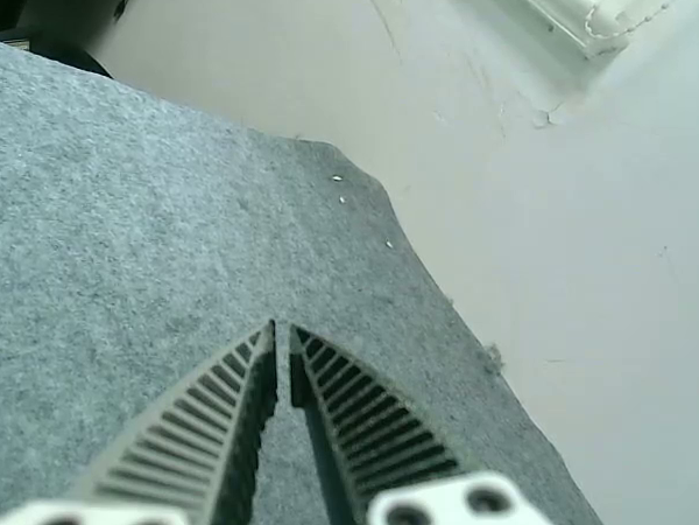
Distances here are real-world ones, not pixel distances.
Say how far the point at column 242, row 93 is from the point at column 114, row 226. 71.0 cm.
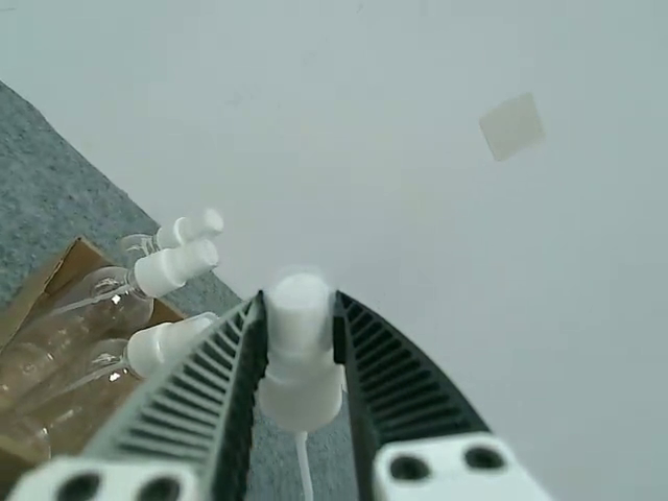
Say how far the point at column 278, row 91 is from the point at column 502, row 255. 36.1 cm.
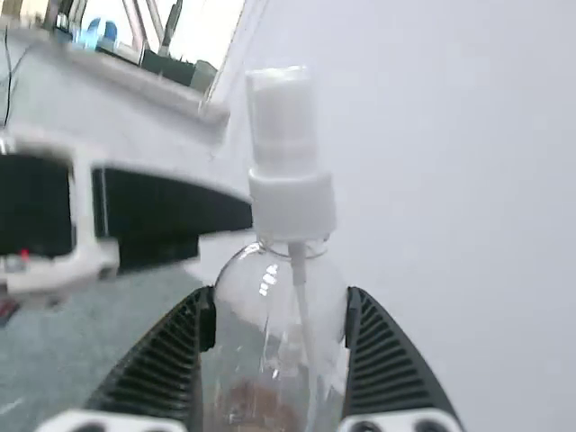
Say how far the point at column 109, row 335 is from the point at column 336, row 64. 46.8 cm.
